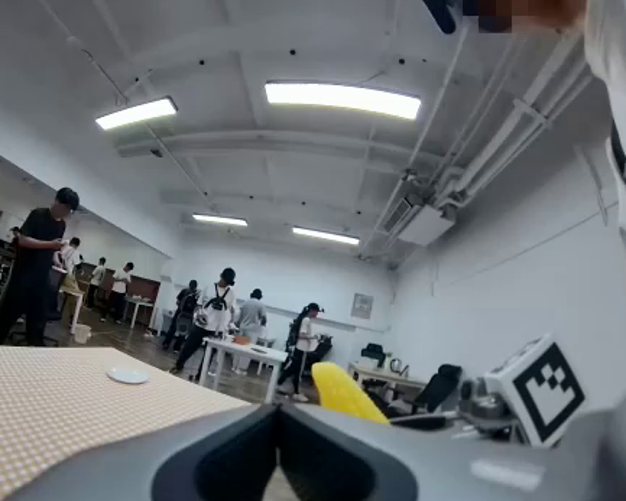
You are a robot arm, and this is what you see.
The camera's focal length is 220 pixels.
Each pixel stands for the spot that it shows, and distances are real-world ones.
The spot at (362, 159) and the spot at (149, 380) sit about 3.19 metres from each other.
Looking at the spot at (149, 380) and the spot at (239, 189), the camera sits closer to the spot at (149, 380).
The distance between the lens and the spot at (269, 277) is 5.08 metres.
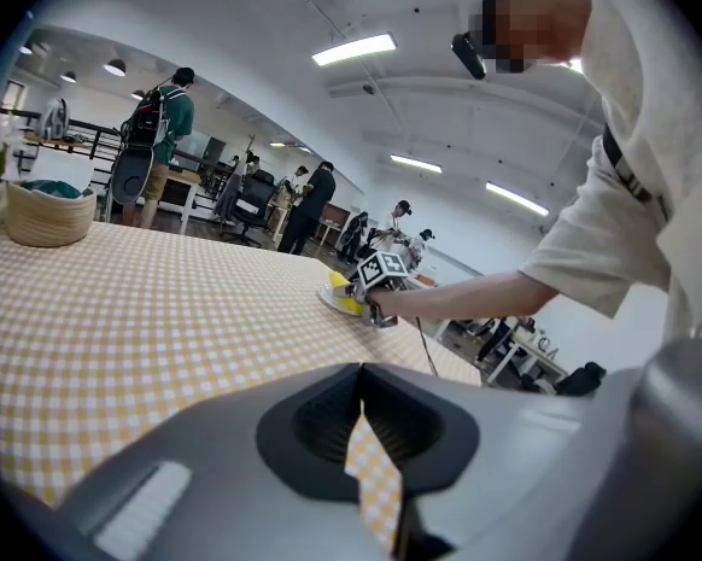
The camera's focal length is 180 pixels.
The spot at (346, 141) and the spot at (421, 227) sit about 2.89 metres from each other.
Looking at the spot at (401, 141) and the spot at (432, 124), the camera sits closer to the spot at (432, 124).
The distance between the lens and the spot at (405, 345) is 0.46 metres.
